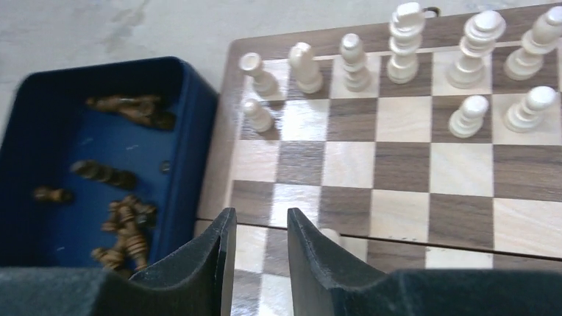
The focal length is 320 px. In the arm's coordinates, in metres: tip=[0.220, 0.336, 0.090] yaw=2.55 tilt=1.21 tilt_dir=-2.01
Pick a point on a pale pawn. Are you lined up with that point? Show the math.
Pale pawn: at (524, 117)
Where the gripper would land if it went straight down: (295, 230)
Gap right in the picture ≈ 0.126 m
Gap up in the picture ≈ 0.050 m
Picture right, in the arm's axes = (cos(yaw), sin(yaw)) = (cos(2.55), sin(2.55)) = (-0.830, 0.558)
Picture up, in the arm's axes = (-sin(yaw), cos(yaw)) = (-0.558, -0.830)
Move = gap right · picture right + gap up · picture up = 0.126 · (-0.830, 0.558) + 0.050 · (-0.558, -0.830) = (-0.132, 0.029) m
Goal = tip + move = (0.220, 0.336) + (-0.132, 0.029) = (0.088, 0.365) m
Distance to move = √((-0.132)² + 0.029²) = 0.135 m
Lined up (within 0.02 m)? 0.135 ≥ 0.02, so no
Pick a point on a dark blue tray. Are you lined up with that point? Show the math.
Dark blue tray: at (32, 233)
Where the gripper would land if it went straight down: (295, 230)
Gap right in the picture ≈ -0.259 m
Gap up in the picture ≈ 0.009 m
Picture right, in the arm's axes = (cos(yaw), sin(yaw)) = (cos(2.55), sin(2.55)) = (-0.830, 0.558)
Picture up, in the arm's axes = (-sin(yaw), cos(yaw)) = (-0.558, -0.830)
Move = gap right · picture right + gap up · picture up = -0.259 · (-0.830, 0.558) + 0.009 · (-0.558, -0.830) = (0.210, -0.152) m
Goal = tip + move = (0.220, 0.336) + (0.210, -0.152) = (0.430, 0.184) m
Distance to move = √(0.210² + (-0.152)²) = 0.259 m
Lined up (within 0.02 m)? 0.259 ≥ 0.02, so no
